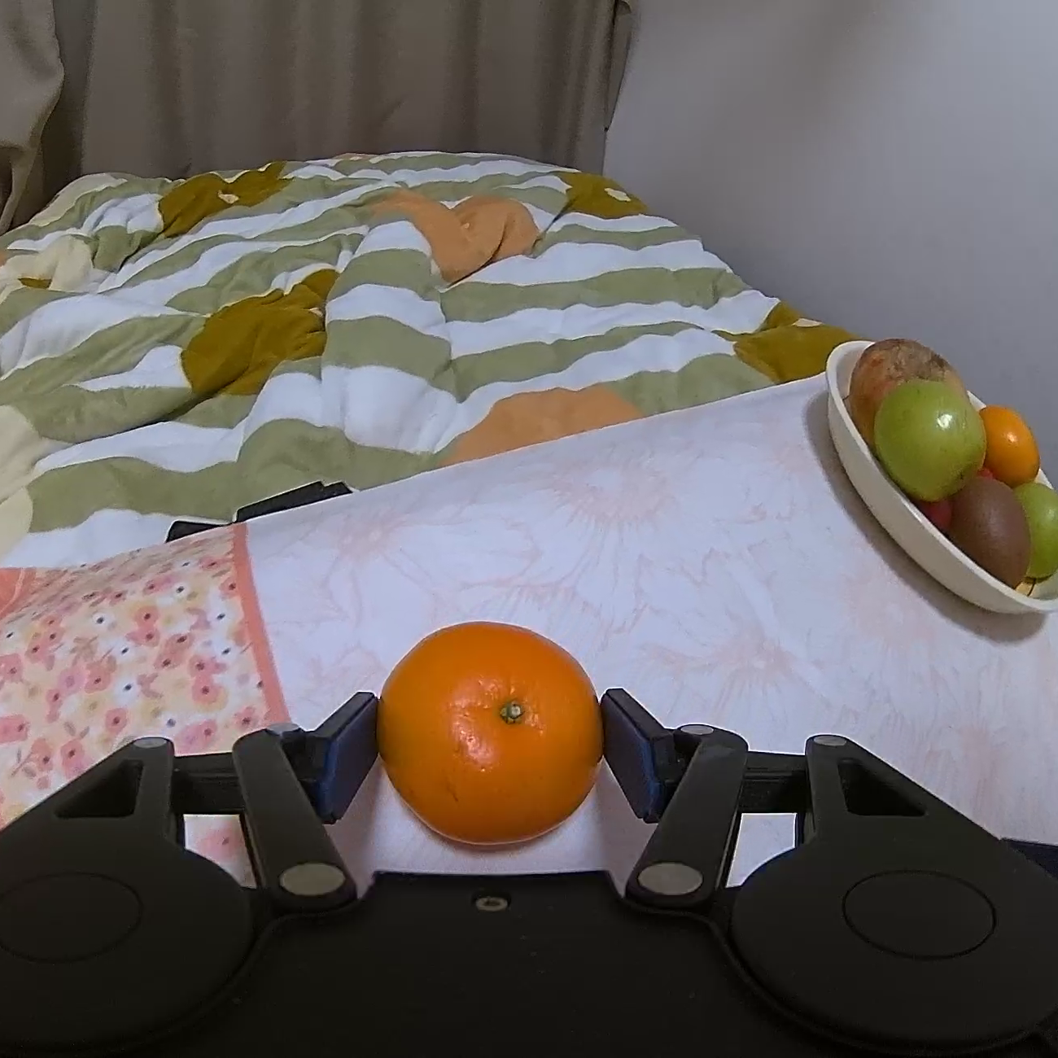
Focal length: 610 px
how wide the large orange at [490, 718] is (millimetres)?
53mm.

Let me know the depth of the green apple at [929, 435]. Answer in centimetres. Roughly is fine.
20cm.

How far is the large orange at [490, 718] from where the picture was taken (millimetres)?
129mm.

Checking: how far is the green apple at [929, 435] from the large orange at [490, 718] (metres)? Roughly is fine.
0.21m.

